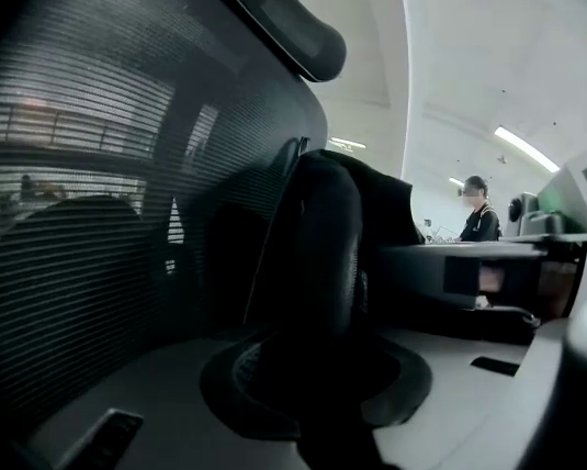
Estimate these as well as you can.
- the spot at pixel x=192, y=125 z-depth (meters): 0.119
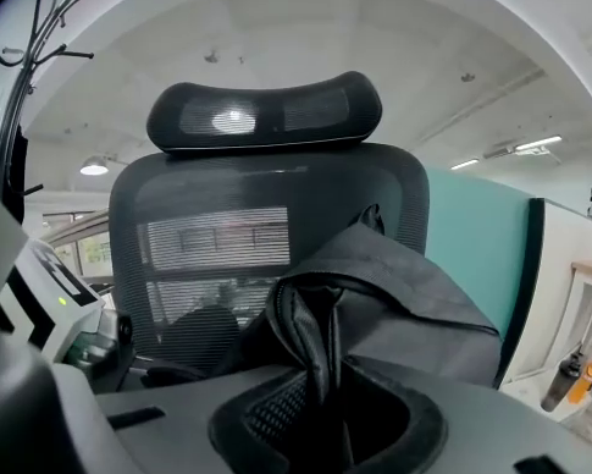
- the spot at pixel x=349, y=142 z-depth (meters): 0.262
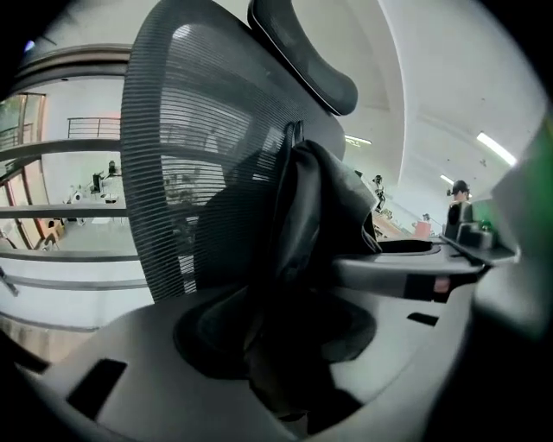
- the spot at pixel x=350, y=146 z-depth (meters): 4.579
